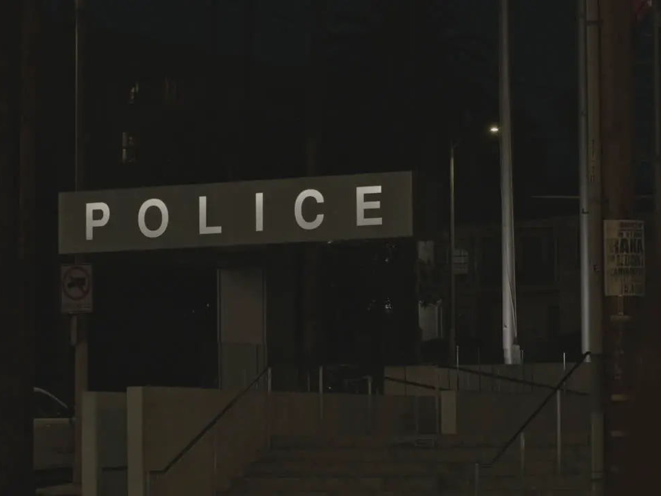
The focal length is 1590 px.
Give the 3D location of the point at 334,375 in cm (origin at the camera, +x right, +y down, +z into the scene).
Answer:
(7, 245, 3058)

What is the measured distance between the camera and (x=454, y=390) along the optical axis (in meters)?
24.8

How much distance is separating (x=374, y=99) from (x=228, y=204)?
2159cm

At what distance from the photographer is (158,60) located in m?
45.8

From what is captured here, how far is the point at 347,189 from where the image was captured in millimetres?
18547

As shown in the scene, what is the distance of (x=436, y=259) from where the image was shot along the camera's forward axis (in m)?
60.7

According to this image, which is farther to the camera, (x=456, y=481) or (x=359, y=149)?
(x=359, y=149)

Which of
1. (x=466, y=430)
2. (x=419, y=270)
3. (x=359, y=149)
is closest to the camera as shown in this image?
(x=466, y=430)

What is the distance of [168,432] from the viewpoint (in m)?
17.7

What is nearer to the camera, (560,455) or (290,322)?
(560,455)

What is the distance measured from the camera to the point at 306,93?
3791 cm

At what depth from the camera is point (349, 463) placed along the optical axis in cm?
1922

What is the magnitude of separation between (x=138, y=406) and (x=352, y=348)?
81.2ft

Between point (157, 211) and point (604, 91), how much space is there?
9.39 meters

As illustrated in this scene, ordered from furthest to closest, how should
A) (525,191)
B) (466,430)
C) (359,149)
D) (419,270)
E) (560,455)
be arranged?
(525,191) > (419,270) > (359,149) > (466,430) > (560,455)

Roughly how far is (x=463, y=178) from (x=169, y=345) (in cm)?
2569

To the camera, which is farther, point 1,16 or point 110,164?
point 110,164

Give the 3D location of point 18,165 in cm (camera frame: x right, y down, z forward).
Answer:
(-349, -92, 1776)

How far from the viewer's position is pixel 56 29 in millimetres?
41734

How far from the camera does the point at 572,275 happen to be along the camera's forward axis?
75.0 metres

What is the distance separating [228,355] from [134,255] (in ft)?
10.2

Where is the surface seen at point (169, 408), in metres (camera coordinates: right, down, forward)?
(-1.81, 1.79, 17.78)

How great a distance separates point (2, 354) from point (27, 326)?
0.41 metres
